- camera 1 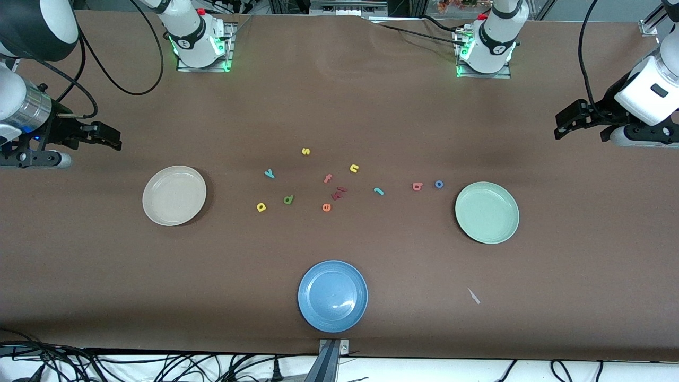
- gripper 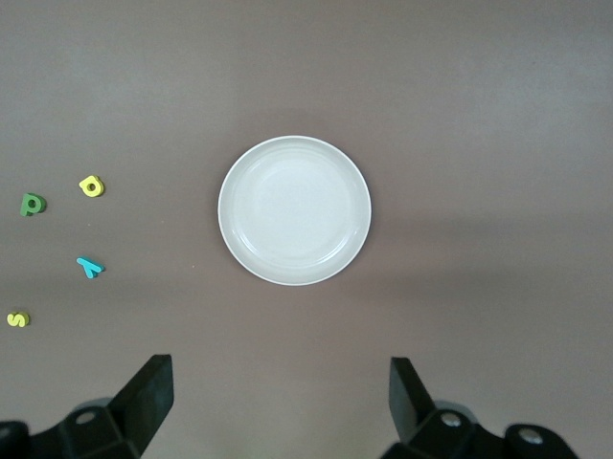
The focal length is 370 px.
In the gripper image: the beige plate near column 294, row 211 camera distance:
49.9 centimeters
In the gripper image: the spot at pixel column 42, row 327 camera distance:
53.9 centimeters
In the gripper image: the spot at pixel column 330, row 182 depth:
48.9 centimeters
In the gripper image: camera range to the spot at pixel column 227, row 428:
58.3 centimeters
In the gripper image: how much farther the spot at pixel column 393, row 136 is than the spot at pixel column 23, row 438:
38.1 centimeters
